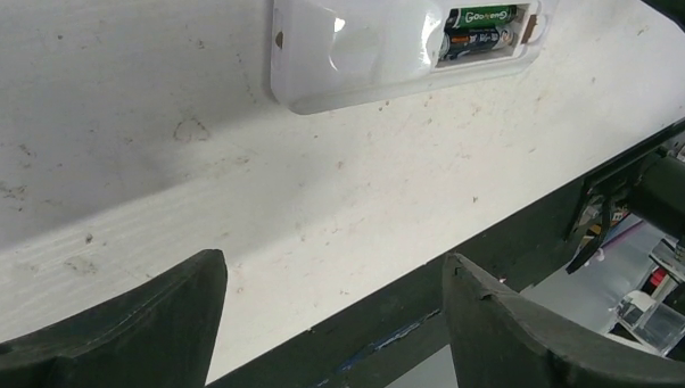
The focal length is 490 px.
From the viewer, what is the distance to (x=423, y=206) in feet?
0.899

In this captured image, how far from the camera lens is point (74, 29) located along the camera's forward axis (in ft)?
0.413

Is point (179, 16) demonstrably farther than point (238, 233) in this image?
No

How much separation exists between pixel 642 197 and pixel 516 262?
141mm

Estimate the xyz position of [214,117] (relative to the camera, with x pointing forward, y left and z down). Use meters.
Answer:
(0.164, 0.042, -0.025)

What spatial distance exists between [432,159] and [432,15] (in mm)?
99

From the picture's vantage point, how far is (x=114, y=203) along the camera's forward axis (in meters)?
0.160

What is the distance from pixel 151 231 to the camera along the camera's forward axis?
0.573 feet

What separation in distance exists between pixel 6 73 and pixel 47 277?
0.070m

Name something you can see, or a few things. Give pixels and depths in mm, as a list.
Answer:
- batteries (483, 30): 191 mm
- remote control (382, 34): 158 mm

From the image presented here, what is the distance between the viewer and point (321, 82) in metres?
0.157

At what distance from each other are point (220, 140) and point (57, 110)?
51mm

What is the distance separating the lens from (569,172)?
14.52 inches

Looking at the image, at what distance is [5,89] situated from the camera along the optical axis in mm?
124

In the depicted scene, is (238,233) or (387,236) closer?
(238,233)

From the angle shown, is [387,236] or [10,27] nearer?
[10,27]

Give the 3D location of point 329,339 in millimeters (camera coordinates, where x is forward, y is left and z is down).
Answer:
(297, 8, 88)

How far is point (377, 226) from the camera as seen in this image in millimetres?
258
